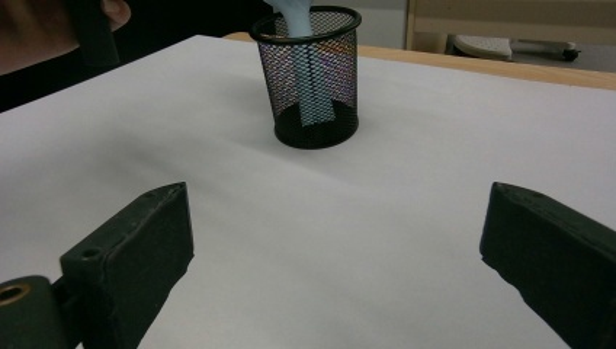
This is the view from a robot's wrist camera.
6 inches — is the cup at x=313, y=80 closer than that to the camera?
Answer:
no
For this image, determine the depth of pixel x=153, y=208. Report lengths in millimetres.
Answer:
That's 73 millimetres.
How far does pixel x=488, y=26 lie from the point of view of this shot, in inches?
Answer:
It's 48.3 inches away.
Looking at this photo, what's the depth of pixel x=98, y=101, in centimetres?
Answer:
Close to 42.8 centimetres.
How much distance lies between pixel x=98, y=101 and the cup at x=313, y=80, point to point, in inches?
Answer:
Roughly 13.6 inches in a straight line.
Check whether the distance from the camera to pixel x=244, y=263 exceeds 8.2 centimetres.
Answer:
yes
